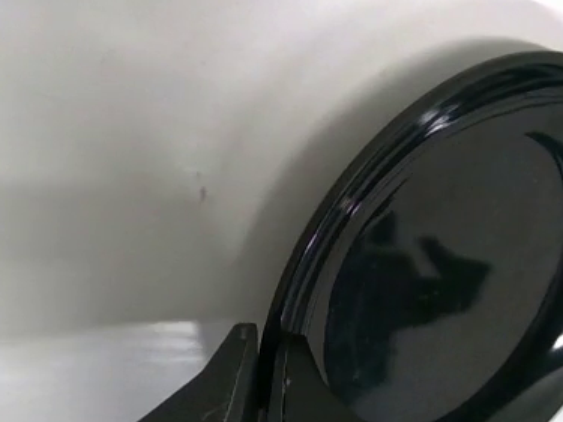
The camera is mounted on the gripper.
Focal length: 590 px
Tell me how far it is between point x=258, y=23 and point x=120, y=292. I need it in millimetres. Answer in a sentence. Going straight from point x=258, y=23 to point x=120, y=292 covers 68 mm.
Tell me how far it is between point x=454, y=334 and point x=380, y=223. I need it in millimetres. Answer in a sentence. Going straight from point x=454, y=334 to point x=380, y=223 covers 58 mm.
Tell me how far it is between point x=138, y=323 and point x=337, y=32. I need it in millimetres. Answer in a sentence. Going straight from point x=138, y=323 to point x=337, y=32 covers 84 mm.
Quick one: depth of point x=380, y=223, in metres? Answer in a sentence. Point x=380, y=223 appears at a camera distance of 0.158 m.
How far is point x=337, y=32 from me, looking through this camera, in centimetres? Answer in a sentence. Point x=337, y=32 is at a depth of 14.1 cm.
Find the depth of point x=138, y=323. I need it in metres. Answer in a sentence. The depth of point x=138, y=323 is 0.144 m.
